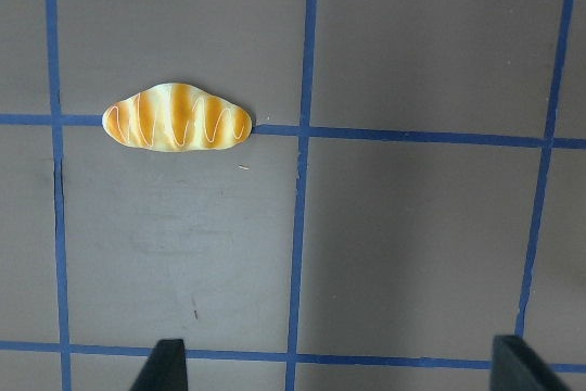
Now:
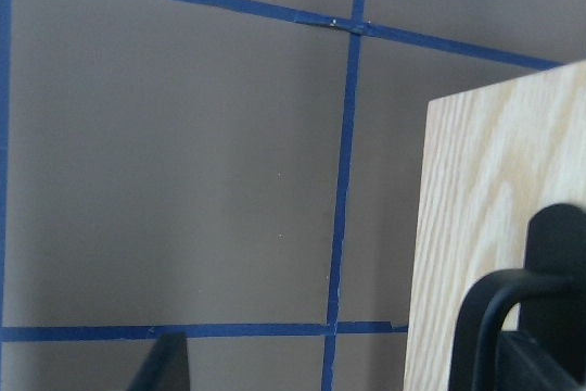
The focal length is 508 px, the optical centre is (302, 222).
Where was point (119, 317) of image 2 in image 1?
[385, 123]
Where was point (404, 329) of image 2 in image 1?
out of view
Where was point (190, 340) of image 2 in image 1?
[435, 144]
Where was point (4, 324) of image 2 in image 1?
[311, 124]
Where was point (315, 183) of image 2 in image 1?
[541, 17]
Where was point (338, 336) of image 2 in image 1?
[553, 149]
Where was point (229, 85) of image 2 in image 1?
out of view
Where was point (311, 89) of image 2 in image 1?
out of view
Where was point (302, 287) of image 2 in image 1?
[524, 106]
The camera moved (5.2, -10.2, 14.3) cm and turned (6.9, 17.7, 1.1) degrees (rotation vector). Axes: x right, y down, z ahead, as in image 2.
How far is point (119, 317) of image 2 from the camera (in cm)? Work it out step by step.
Match in image 1: (385, 123)
Lens distortion: small
Corrected for the turn = (385, 123) rotated by (-6.9, -17.7, -1.1) degrees = (225, 186)
Parallax in y = 186 − 317 = -131 px
Pixels from centre = 186 − 222 = -36 px
Depth = (focal length × move down − pixels from centre × move ahead) ÷ parallax = (508 × (-10.2) − (-36) × 14.3) ÷ (-131) = (-5181.6 − (-514.8)) ÷ (-131) = -4666.8 ÷ (-131) = 35.6 cm
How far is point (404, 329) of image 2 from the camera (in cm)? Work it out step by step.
Match in image 1: out of view, so can't triangulate
Estimated depth ≈ 42.8 cm
